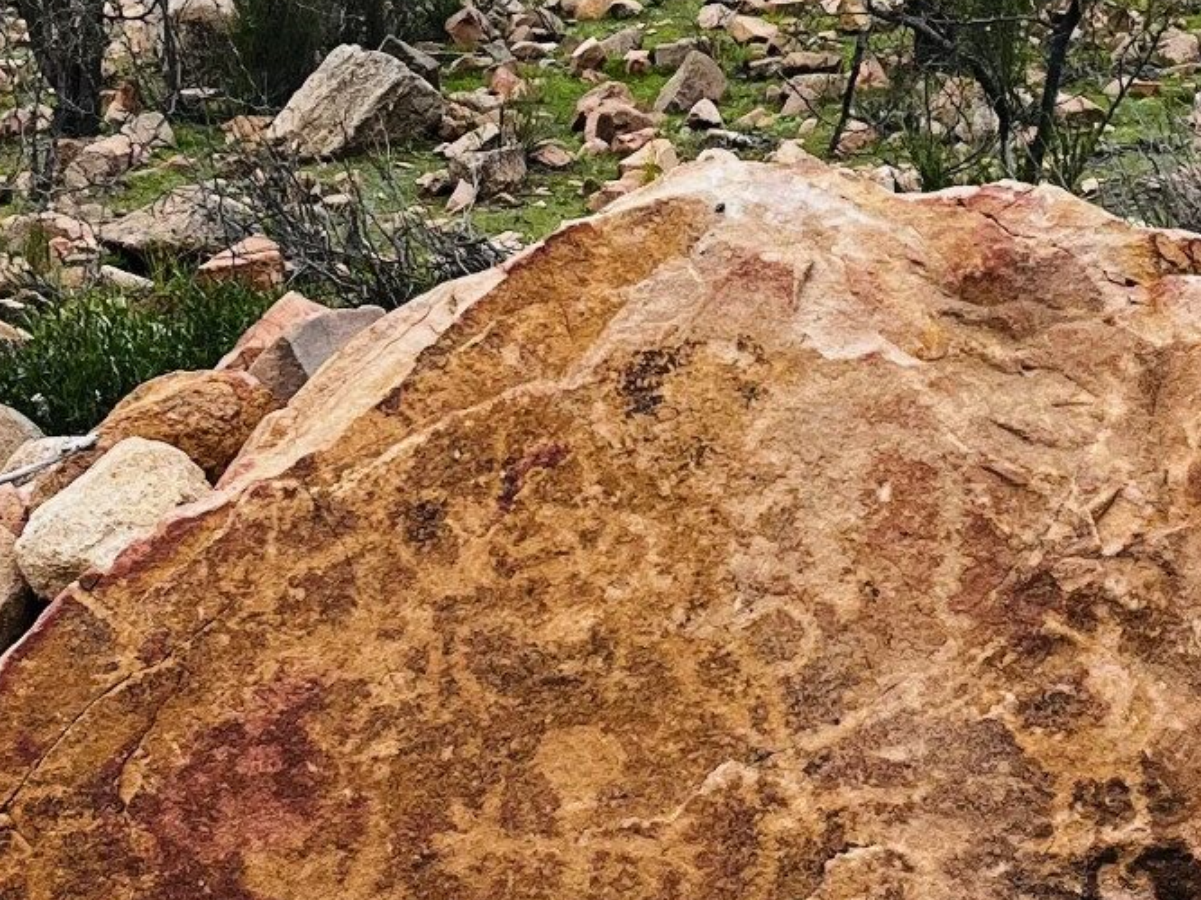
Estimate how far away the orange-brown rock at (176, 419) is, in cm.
420.7
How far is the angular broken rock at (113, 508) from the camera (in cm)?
375.0
